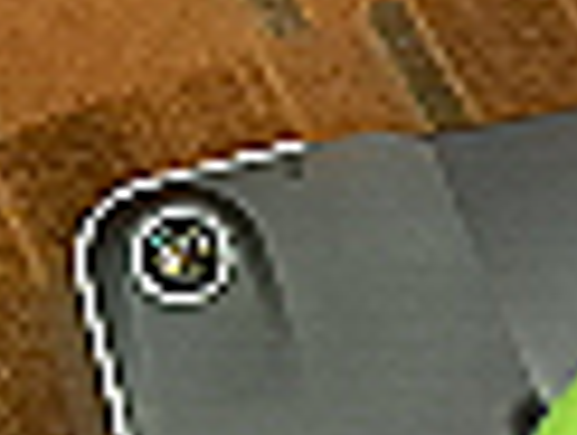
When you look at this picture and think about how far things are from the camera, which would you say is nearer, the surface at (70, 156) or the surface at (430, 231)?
the surface at (430, 231)

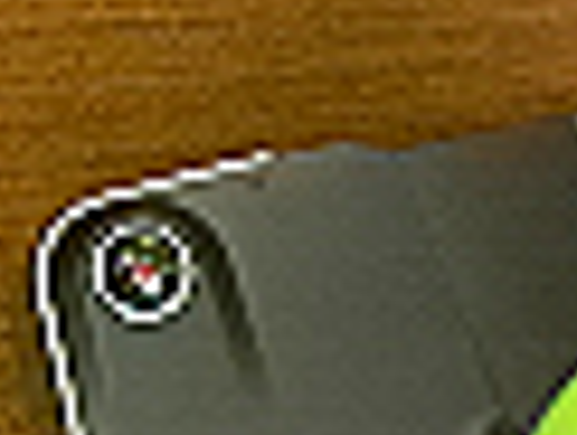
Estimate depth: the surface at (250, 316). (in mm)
approx. 486 millimeters

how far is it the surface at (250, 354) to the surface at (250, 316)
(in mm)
approx. 22 millimeters

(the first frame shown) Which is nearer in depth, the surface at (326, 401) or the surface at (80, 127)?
the surface at (326, 401)

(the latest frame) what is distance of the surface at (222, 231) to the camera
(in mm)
approx. 509 millimeters

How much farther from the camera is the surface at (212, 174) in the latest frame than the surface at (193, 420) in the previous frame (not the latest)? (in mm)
85 millimeters

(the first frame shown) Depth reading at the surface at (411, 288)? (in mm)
approx. 496 millimeters

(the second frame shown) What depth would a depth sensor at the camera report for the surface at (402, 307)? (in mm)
approx. 501 millimeters

